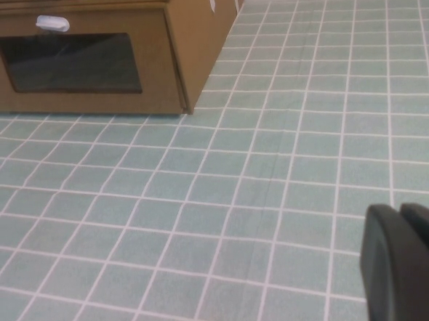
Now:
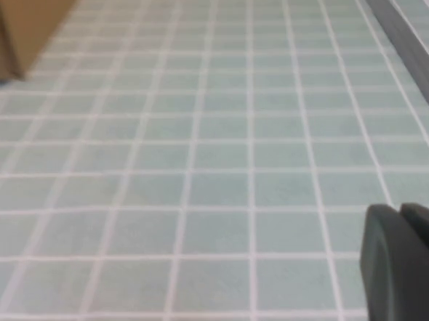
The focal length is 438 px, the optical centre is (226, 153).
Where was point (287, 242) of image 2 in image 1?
hidden
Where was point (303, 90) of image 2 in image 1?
out of view
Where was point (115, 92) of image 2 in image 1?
[265, 130]
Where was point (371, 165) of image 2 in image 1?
out of view
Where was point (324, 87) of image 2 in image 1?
out of view
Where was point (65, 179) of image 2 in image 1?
[229, 209]
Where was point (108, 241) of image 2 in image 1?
[268, 268]
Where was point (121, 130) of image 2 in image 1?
[272, 167]
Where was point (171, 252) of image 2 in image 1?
[321, 286]
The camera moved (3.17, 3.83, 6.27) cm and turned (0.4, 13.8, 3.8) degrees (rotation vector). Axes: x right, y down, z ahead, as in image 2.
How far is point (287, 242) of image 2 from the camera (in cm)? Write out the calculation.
Same point in image 1: hidden, so can't triangulate
Depth by eye ≈ 28.6 cm
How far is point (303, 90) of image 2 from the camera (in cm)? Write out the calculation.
Same point in image 1: out of view, so can't triangulate
Depth by eye ≈ 43.1 cm
